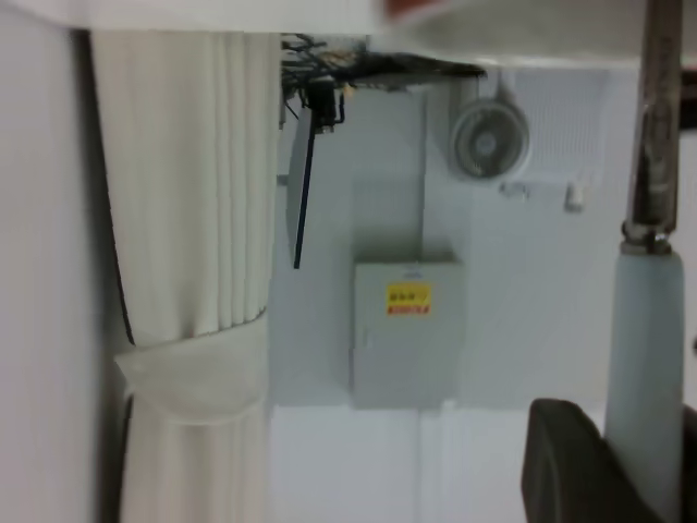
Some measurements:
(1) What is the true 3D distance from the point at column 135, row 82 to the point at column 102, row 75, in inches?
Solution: 1.2 in
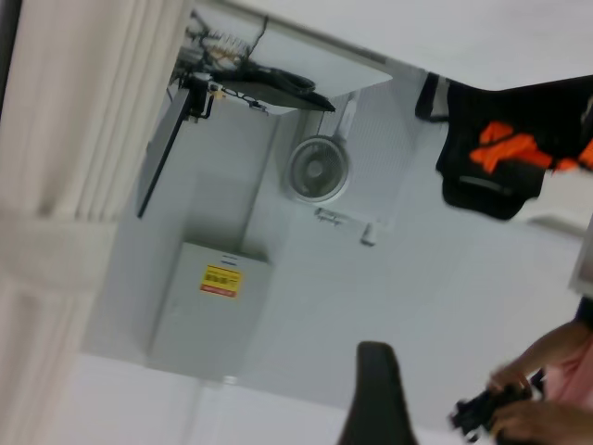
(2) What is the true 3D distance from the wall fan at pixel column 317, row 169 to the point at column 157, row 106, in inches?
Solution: 75.6 in
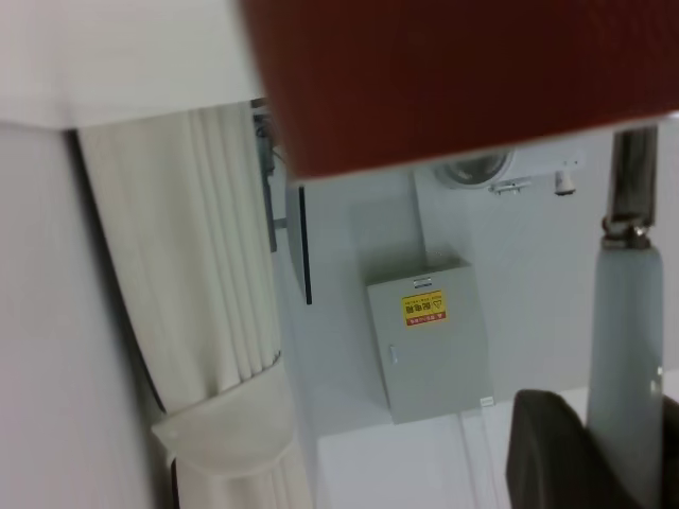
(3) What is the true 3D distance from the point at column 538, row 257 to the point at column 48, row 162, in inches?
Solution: 101.5 in
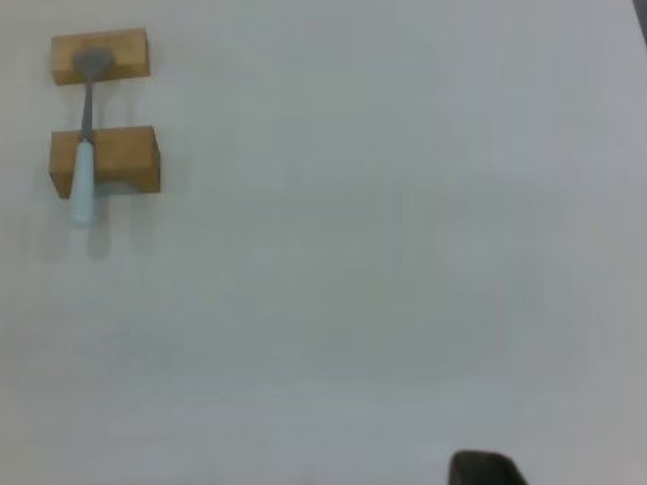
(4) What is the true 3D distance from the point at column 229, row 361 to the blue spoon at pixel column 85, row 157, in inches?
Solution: 5.5 in
